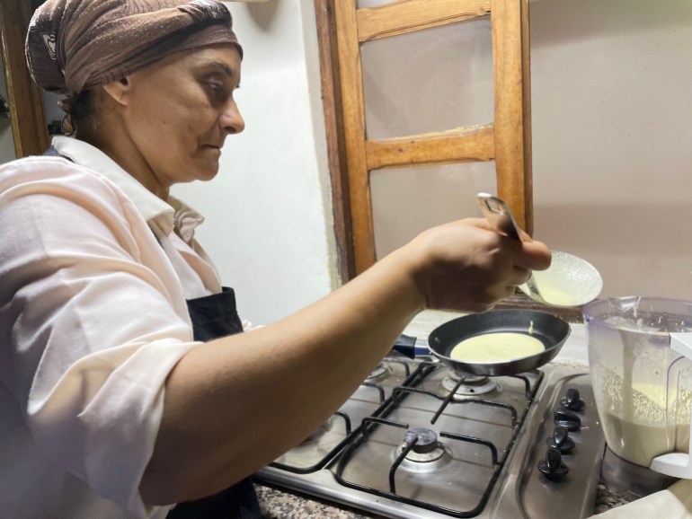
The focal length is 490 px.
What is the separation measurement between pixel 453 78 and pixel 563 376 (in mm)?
829

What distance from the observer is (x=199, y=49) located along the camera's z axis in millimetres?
680

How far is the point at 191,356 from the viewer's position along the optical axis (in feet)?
1.32

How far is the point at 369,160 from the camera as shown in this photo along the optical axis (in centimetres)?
142

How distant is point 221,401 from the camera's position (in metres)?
0.39

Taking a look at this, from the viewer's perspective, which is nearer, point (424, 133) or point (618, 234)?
point (424, 133)

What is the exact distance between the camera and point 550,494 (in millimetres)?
658

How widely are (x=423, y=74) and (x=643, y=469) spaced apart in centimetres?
109

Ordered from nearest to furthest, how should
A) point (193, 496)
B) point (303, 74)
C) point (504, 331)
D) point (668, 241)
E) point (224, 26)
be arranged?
point (193, 496), point (224, 26), point (504, 331), point (303, 74), point (668, 241)

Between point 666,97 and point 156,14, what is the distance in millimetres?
2636

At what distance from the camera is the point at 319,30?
4.46 ft

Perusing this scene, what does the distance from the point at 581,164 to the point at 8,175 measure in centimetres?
279

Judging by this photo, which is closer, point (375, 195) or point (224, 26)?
point (224, 26)

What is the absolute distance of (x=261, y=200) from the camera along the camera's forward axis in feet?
4.98

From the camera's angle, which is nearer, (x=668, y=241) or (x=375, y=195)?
(x=375, y=195)

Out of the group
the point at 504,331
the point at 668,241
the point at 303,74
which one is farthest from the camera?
the point at 668,241

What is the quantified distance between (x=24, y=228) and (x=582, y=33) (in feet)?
9.50

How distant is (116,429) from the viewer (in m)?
0.37

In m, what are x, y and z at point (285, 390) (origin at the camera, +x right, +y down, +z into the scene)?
(-0.05, 0.11, 0.40)

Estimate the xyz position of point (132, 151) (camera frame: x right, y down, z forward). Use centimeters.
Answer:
(-31, -16, 71)

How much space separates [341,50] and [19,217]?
3.74 feet

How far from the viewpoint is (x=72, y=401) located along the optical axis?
1.24 ft

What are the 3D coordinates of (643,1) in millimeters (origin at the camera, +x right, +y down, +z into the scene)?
(1432, -1245, 2369)
